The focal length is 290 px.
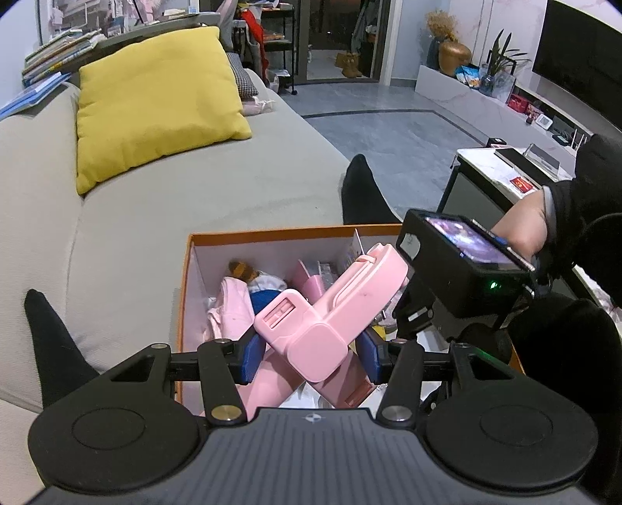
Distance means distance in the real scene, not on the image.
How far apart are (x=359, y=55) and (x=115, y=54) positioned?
2823mm

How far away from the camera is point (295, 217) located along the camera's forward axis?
1.507ft

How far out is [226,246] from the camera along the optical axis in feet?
0.92

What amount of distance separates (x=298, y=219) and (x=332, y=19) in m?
3.59

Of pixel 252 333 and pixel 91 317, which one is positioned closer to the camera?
pixel 252 333

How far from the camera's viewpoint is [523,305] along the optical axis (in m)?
0.15

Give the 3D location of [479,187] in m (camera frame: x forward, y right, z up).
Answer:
(0.688, 0.450, 0.192)

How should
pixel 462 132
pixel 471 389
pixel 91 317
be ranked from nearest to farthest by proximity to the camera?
pixel 471 389 < pixel 91 317 < pixel 462 132

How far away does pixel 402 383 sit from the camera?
2.99 inches

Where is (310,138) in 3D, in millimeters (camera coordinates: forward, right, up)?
(664, -11, 290)

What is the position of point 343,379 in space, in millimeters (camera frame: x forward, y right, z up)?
(141, 15, -63)

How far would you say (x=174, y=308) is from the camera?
340mm

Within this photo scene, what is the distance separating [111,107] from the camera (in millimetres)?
502

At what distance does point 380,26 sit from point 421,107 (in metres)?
0.99

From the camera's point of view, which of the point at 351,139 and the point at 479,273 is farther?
the point at 351,139

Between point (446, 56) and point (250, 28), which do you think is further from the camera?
point (446, 56)

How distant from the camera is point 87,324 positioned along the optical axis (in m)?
0.32

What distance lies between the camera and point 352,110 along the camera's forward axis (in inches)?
72.10

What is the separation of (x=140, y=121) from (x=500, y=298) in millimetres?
702

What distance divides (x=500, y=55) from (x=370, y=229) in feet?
7.80

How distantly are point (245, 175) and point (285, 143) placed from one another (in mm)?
158

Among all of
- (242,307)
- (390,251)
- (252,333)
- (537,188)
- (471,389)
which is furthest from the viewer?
(537,188)

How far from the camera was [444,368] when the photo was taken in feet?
0.30
